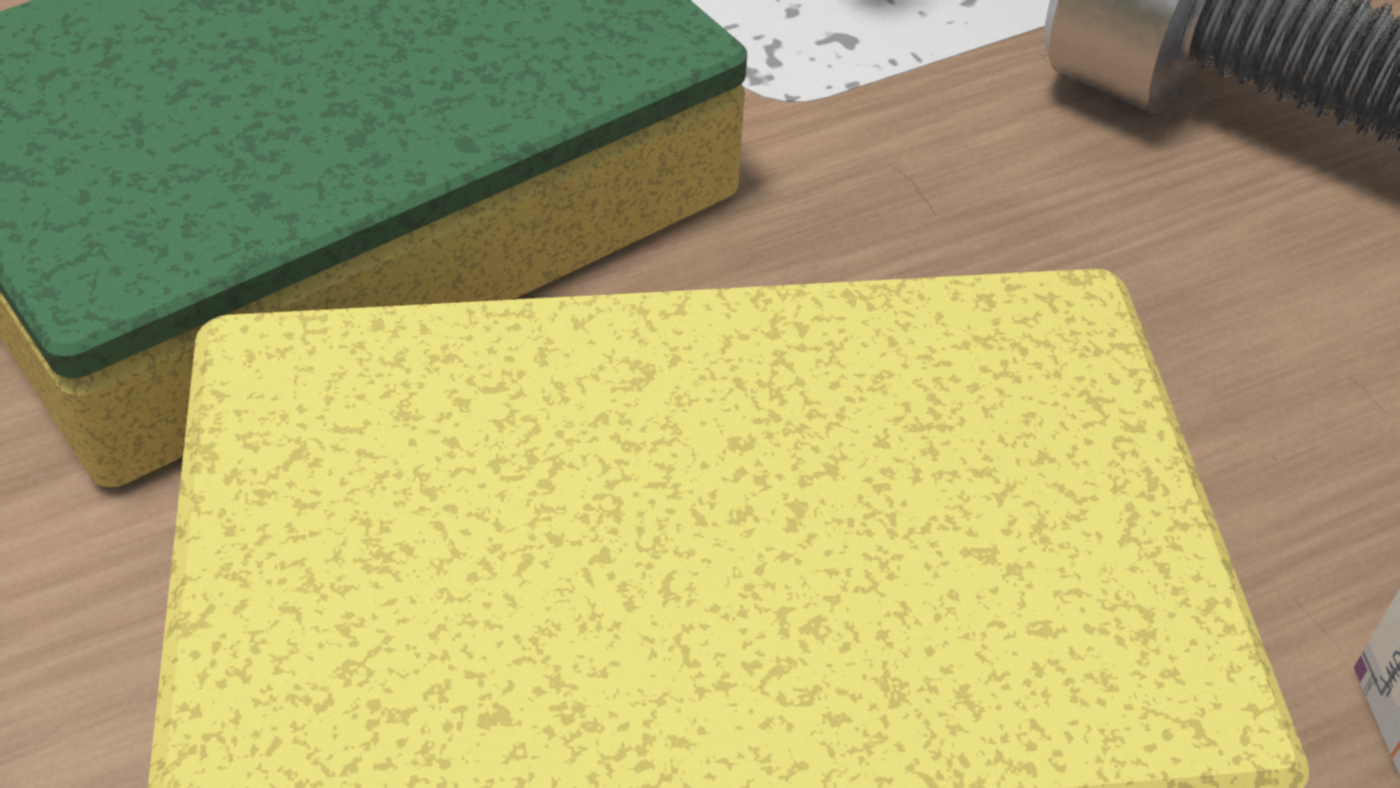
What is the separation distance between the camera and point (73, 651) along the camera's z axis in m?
0.211

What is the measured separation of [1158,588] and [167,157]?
136 millimetres

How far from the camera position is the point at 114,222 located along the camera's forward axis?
220 mm

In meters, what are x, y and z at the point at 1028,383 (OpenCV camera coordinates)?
(0.039, -0.001, 0.204)

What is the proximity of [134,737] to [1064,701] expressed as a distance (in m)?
0.107

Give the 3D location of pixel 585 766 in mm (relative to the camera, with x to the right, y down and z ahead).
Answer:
(-11, 36, 169)

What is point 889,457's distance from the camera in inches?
7.72

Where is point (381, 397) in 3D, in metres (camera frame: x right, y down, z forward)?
(-0.036, 0.000, 0.199)

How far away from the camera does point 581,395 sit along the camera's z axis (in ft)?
0.658

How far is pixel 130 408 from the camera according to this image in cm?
21.7

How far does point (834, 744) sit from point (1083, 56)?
14.1 centimetres

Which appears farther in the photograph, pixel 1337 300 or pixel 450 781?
pixel 1337 300

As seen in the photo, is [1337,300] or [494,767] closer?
[494,767]

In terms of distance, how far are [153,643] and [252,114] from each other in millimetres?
72

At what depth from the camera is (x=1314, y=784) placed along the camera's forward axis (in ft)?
0.674

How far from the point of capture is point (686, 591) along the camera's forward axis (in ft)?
0.601

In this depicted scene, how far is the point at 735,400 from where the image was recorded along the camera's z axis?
20.1 cm

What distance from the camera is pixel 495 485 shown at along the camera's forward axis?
191mm

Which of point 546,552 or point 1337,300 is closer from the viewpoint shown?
point 546,552

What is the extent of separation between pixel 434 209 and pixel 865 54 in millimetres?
96

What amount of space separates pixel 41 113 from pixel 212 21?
0.093 feet
